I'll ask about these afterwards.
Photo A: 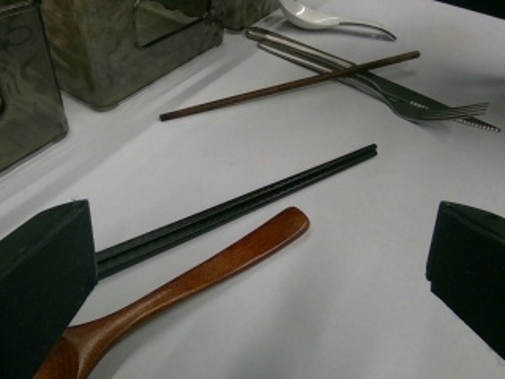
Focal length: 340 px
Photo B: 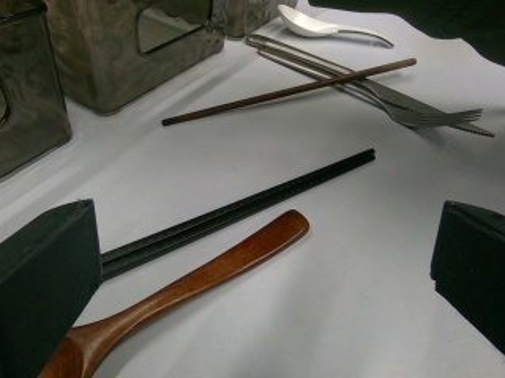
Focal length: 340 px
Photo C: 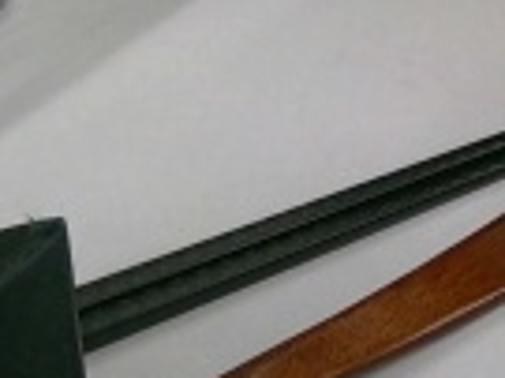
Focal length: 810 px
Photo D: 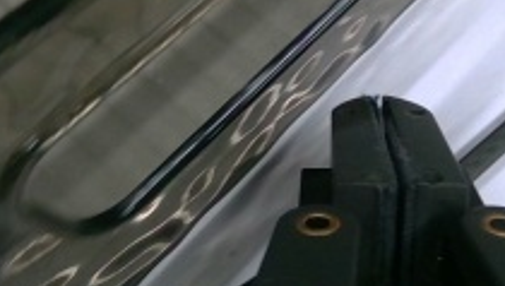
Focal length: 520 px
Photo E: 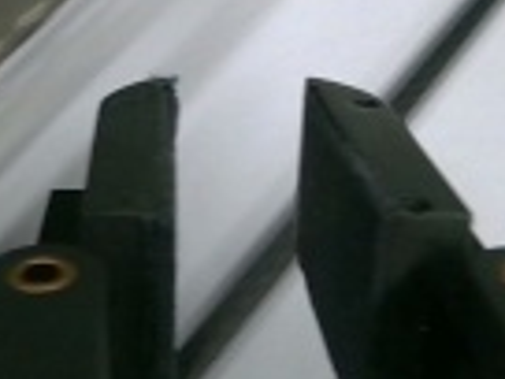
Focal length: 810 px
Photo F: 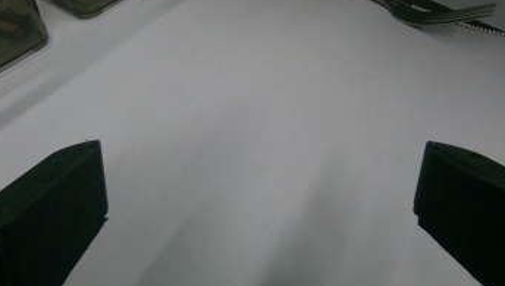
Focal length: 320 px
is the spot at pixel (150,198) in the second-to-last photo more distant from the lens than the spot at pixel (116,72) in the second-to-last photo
nope
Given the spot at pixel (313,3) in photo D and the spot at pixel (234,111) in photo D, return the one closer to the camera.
the spot at pixel (234,111) in photo D
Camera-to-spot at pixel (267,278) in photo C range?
roughly 16.3 centimeters
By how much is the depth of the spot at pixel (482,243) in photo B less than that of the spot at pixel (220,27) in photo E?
8.6 centimeters
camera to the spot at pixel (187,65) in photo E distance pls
roughly 15.6 centimeters
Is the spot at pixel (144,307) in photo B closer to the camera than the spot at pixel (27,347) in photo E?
nope
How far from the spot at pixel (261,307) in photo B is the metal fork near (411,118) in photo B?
roughly 20.4 centimeters
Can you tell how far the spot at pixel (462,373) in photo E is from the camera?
roughly 7.7 centimeters
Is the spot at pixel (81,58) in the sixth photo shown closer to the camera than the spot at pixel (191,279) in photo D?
nope
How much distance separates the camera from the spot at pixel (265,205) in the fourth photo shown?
roughly 12.3 centimeters
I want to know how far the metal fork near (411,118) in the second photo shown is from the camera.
roughly 27.7 centimeters
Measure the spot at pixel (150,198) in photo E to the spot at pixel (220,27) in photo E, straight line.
roughly 8.8 centimeters
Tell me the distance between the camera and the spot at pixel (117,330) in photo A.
roughly 13.0 centimeters
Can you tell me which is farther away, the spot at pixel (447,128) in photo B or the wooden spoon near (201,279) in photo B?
the spot at pixel (447,128) in photo B
